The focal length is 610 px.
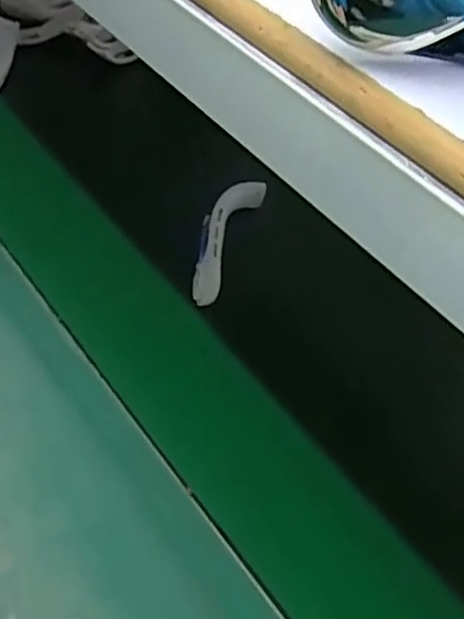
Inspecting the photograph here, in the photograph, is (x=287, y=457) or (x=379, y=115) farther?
(x=287, y=457)

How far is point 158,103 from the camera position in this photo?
993 millimetres

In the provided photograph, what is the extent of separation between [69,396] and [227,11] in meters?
0.457

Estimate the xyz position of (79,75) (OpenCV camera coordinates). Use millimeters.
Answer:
(-254, -388, 996)

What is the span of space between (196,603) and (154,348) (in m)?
0.288

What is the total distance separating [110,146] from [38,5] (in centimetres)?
29.0

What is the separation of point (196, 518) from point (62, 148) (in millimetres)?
683

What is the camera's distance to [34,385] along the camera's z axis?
61.9cm

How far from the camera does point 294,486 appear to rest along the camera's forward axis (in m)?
0.697

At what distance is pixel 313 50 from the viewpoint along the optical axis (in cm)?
21.4

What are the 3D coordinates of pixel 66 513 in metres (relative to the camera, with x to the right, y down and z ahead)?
(-0.149, 0.182, 0.551)

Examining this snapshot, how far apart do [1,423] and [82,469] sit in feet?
0.309

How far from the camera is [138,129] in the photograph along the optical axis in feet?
3.333

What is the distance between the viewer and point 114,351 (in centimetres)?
74.3

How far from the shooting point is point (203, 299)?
71.3 centimetres

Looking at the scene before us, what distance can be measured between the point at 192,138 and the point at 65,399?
22.48 inches

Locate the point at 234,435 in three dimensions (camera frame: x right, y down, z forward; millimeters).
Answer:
(2, 148, 728)

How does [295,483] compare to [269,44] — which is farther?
[295,483]

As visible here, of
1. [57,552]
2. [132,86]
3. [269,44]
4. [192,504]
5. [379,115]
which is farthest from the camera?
[132,86]

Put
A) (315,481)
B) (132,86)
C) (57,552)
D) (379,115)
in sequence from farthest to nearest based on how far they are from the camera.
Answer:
(132,86) > (315,481) > (57,552) > (379,115)

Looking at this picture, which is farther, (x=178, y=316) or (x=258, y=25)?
(x=178, y=316)

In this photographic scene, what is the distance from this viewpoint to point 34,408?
60.2 cm

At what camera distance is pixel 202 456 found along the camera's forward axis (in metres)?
0.730
